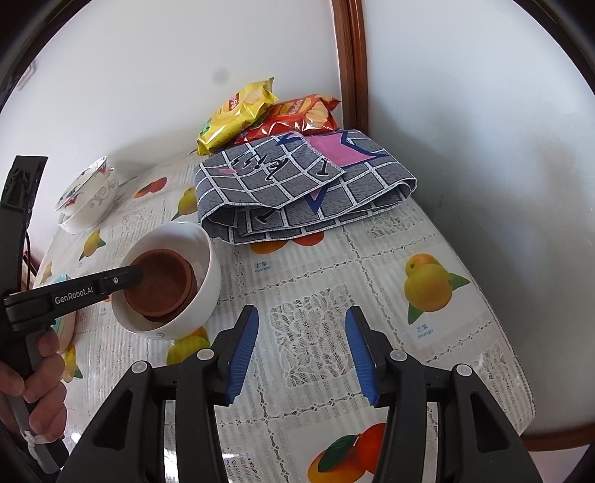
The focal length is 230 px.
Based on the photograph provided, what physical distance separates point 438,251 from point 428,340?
0.334 ft

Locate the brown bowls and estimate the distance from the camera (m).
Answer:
(159, 286), 0.183 m

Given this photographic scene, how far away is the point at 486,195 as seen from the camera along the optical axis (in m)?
0.252

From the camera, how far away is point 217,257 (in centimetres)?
25.0

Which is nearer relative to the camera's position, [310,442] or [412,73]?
[310,442]

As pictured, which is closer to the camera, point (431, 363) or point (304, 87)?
point (431, 363)

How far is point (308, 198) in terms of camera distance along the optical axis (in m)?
0.258

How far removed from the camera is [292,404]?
151mm

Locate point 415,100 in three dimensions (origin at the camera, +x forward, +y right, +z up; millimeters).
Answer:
(312, 206, 280)

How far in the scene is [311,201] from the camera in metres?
0.256

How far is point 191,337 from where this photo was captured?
7.63 inches

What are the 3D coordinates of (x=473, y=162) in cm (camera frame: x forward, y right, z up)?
(25.4, 25.8, 13.7)

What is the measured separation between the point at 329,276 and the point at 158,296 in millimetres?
163

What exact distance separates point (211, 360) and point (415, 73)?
470 mm

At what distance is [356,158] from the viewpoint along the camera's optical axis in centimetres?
27.8

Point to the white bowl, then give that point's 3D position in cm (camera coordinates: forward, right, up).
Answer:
(204, 286), at (16.2, -7.4, -2.5)

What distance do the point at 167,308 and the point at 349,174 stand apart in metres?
0.244

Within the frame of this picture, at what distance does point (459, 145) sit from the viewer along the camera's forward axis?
0.881 feet
